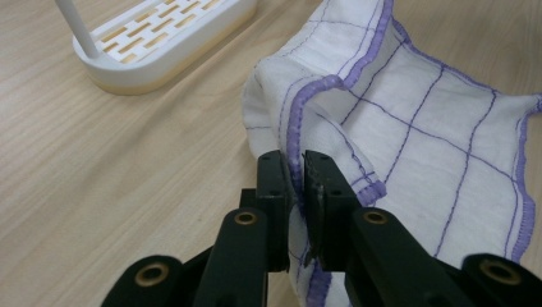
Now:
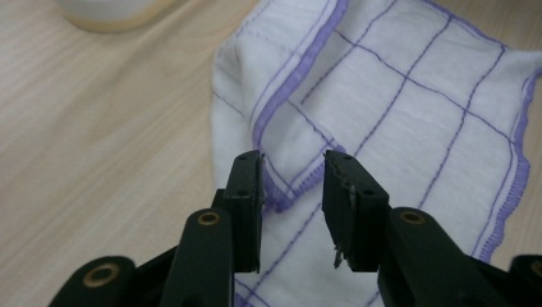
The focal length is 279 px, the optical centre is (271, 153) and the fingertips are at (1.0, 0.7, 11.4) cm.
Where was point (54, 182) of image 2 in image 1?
[83, 237]
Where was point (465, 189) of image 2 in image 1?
[478, 231]
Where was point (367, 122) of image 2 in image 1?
[380, 171]
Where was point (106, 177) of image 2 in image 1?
[130, 231]
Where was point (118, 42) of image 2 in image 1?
[141, 103]
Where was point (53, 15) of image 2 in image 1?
[83, 82]
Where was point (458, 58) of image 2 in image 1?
[455, 104]
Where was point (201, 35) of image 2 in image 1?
[215, 93]
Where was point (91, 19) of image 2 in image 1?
[118, 84]
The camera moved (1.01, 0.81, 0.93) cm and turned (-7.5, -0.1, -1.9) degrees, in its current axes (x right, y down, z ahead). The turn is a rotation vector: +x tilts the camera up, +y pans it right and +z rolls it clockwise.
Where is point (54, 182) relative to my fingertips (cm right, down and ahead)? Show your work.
Same point in image 1: (83, 237)
Lens distortion: small
Without the rotation = (83, 237) rotated by (7.5, 0.1, 1.9) degrees = (87, 192)
Shift in x = 87 - 54 = 33 px
Pixels from centre = 87 - 271 = -184 px
Depth = (focal length × move right - pixels from centre × move ahead) / shift = (279 × 1.01 - (-184) × 0.93) / 33 = (281.79 - (-171.12)) / 33 = 452.91 / 33 = 13.7 cm
Right of the camera = (x - centre x) × depth / focal length = (54 - 271) × 13.7 / 279 = -10.7 cm
Down from the camera = (y - centre y) × depth / focal length = (182 - 153) × 13.7 / 279 = 1.4 cm
Offset = (right, down, depth) - fingertips = (-10.7, 1.4, 13.7) - (1.0, 0.7, 11.4) = (-11.7, 0.7, 2.3) cm
Between the fingers? no
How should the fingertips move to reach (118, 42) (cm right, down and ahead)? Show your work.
Same point in image 1: (141, 103)
Lens distortion: small
Without the rotation = (141, 103) rotated by (7.5, 0.1, 1.9) degrees = (140, 60)
Shift in x = 140 - 118 = 22 px
Pixels from centre = 140 - 271 = -131 px
Depth = (focal length × move right - pixels from centre × move ahead) / shift = (279 × 1.01 - (-131) × 0.93) / 22 = (281.79 - (-121.83)) / 22 = 403.62 / 22 = 18.3 cm
Right of the camera = (x - centre x) × depth / focal length = (118 - 271) × 18.3 / 279 = -10.0 cm
Down from the camera = (y - centre y) × depth / focal length = (42 - 153) × 18.3 / 279 = -7.3 cm
Offset = (right, down, depth) - fingertips = (-10.0, -7.3, 18.3) - (1.0, 0.7, 11.4) = (-11.0, -8.0, 6.9) cm
Between the fingers? no
